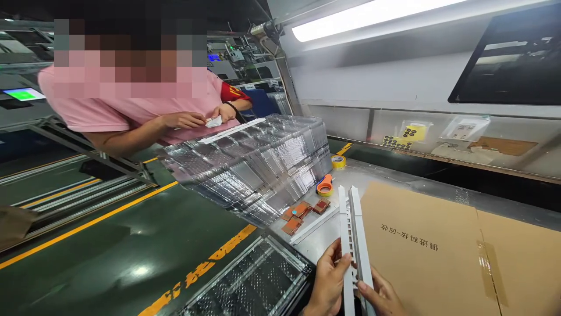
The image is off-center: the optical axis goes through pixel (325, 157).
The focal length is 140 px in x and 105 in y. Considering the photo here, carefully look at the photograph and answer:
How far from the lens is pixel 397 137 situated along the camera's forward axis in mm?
677

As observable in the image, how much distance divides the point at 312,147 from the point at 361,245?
0.49 meters

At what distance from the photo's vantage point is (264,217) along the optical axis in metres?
0.60

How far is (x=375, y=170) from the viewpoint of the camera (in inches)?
34.17

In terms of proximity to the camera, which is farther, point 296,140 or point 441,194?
point 441,194

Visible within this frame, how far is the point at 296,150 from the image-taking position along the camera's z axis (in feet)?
1.87

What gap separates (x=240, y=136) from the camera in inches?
25.49

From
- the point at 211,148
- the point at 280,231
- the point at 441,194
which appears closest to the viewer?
the point at 211,148

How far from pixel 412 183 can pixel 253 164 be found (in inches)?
31.10

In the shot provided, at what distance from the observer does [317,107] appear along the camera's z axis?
80.4 cm

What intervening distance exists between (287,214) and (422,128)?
0.77 meters

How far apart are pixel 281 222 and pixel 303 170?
1.107 ft

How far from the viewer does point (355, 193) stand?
0.37 metres

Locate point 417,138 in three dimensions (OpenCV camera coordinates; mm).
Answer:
(407, -112, 616)

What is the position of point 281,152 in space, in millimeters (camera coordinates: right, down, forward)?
(-163, -28, 512)

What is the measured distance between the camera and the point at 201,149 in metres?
0.53

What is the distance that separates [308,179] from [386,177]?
51.7 centimetres

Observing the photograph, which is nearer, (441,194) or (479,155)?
(479,155)

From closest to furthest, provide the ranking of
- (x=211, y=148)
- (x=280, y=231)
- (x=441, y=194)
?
(x=211, y=148) < (x=280, y=231) < (x=441, y=194)

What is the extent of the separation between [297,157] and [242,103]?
1.682 ft

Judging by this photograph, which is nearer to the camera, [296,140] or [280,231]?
[296,140]

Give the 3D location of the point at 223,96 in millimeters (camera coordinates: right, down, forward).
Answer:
(-529, -419, 720)

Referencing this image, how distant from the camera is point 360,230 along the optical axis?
0.32 meters
